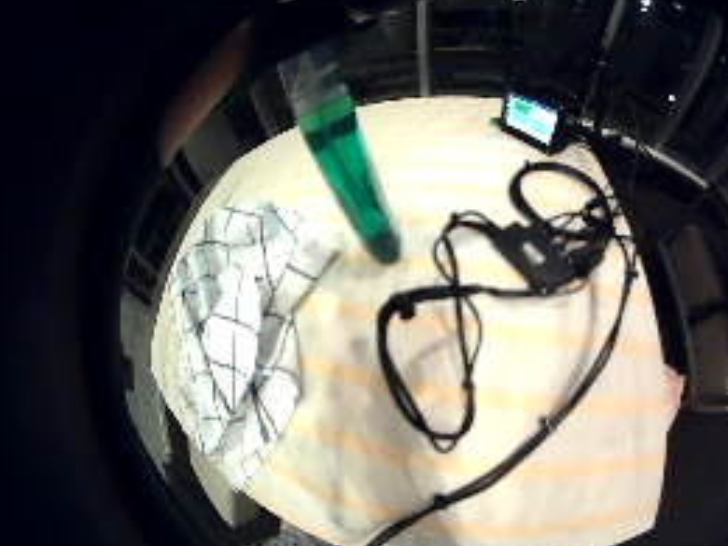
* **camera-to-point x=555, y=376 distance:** 13.9 cm
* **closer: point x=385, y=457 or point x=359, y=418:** point x=385, y=457
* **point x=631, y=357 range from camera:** 10.2 cm
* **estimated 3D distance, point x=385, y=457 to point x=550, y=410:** 16.6 cm
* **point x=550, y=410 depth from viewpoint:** 12.9 cm
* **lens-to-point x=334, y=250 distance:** 30.1 cm
